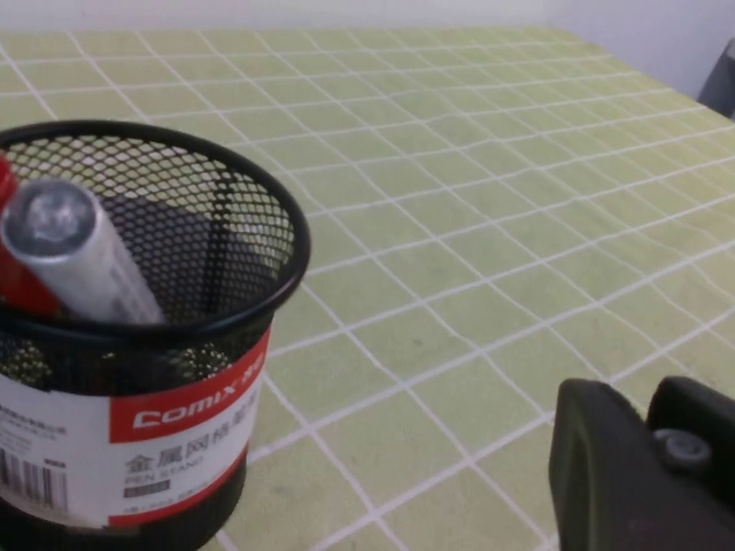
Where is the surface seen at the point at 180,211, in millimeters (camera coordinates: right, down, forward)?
(-55, -23, 214)

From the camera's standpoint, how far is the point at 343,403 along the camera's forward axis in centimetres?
27.2

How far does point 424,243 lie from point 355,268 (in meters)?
0.051

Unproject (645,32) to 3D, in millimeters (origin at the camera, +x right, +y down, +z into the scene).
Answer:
(375, -332, 921)

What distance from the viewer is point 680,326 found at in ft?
1.208

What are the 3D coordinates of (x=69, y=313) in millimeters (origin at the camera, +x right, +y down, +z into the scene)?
(-56, 6, 135)

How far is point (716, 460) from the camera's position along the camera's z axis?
0.087m

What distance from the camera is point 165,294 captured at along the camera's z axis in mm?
226

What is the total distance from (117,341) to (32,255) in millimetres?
35

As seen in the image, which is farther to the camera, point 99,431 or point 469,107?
point 469,107

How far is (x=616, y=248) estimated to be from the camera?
1.378 feet

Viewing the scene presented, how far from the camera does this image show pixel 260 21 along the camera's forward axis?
0.573 meters

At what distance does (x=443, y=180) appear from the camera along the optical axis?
1.435ft

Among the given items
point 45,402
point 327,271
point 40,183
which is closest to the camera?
point 40,183

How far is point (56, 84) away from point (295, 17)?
0.239 metres

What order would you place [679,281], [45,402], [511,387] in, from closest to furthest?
[45,402], [511,387], [679,281]

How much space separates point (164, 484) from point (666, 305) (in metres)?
0.299

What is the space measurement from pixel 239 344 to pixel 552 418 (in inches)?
6.85

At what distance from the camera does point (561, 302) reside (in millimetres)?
361

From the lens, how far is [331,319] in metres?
0.309

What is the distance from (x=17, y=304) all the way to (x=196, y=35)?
0.438 meters

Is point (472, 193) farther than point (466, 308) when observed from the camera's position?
Yes
